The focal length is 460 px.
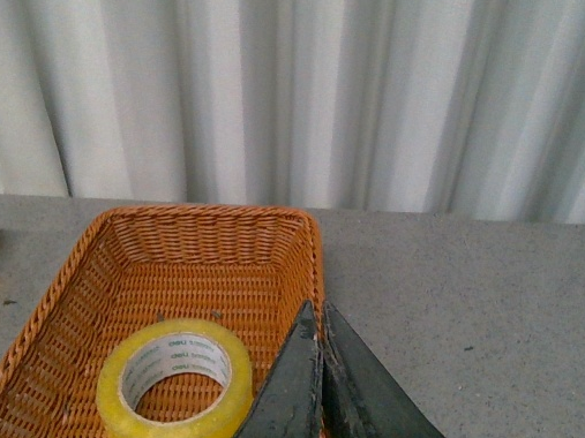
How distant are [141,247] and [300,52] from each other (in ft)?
1.005

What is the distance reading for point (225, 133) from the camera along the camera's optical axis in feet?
1.985

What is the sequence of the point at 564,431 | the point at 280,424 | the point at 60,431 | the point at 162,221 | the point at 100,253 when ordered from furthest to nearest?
the point at 162,221, the point at 100,253, the point at 564,431, the point at 60,431, the point at 280,424

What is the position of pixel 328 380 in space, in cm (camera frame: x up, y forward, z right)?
(-2.9, 8.2, 0.6)

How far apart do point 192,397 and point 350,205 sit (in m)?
0.387

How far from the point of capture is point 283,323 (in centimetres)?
44.2

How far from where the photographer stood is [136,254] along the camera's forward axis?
1.701ft

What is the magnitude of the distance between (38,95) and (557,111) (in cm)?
66.2

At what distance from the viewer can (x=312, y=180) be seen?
0.652 m

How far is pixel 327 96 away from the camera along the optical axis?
22.73 inches

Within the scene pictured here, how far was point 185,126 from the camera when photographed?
62.3 centimetres

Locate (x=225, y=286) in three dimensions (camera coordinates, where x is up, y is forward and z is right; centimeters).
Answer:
(-7.2, 48.8, -7.2)

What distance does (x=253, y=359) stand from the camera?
1.358 ft

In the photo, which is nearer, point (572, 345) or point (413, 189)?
point (572, 345)

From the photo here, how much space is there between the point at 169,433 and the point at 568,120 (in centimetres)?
59.8

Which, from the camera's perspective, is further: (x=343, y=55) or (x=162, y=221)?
(x=343, y=55)

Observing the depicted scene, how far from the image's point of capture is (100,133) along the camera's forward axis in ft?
1.982

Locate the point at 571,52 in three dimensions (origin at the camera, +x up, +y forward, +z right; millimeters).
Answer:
(189, 528, 315)

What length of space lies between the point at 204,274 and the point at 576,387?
14.44 inches

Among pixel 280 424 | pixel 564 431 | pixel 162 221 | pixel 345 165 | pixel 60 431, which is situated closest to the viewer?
pixel 280 424

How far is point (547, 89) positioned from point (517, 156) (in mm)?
89

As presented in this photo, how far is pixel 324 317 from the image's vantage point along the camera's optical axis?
93 millimetres

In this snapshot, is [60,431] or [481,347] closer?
[60,431]
